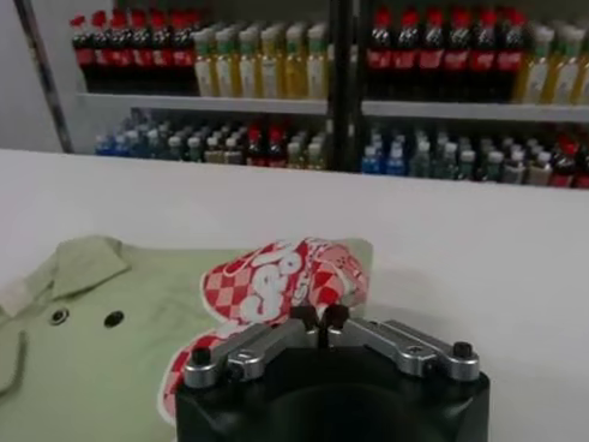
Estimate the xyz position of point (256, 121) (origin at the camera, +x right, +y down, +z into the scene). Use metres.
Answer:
(-0.142, -0.368, 1.492)

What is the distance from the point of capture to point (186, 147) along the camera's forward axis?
147.3 centimetres

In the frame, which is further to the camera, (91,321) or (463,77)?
(463,77)

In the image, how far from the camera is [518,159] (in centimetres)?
117.6

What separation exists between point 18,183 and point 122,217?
0.712 feet

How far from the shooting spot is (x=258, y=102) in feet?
4.138

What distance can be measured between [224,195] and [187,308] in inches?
8.28

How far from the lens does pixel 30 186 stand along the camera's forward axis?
568 mm

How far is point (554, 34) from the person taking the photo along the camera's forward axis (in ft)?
3.483

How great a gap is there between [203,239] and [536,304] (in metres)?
0.326

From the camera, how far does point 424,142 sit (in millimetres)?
1254

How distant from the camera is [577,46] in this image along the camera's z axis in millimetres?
1027

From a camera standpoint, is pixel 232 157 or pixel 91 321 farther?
pixel 232 157

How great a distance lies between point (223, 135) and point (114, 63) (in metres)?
0.419

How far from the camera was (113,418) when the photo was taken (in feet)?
0.834

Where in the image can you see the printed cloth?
[270,290]

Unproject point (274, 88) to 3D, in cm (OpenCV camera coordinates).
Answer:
(-6.3, -41.8, 126.3)
